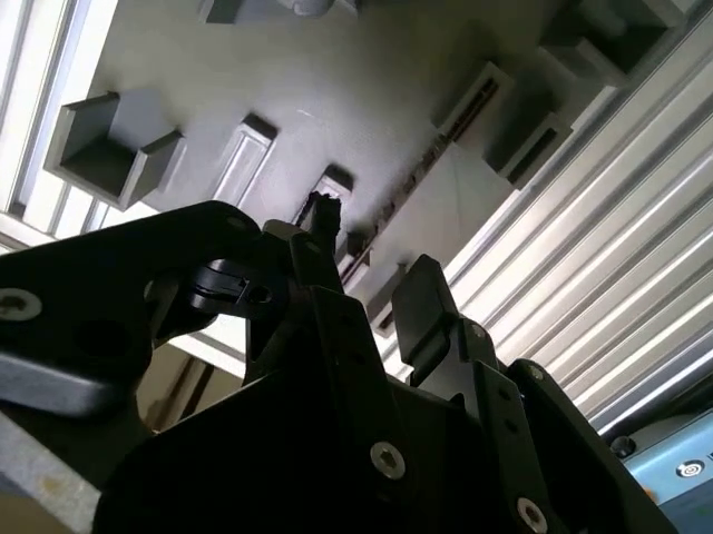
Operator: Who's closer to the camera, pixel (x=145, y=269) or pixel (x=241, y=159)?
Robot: pixel (x=145, y=269)
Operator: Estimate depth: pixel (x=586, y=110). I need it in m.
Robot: 0.219 m
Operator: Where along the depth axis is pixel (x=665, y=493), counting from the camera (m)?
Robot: 0.300 m
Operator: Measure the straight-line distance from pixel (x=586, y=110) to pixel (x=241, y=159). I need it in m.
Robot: 0.175 m
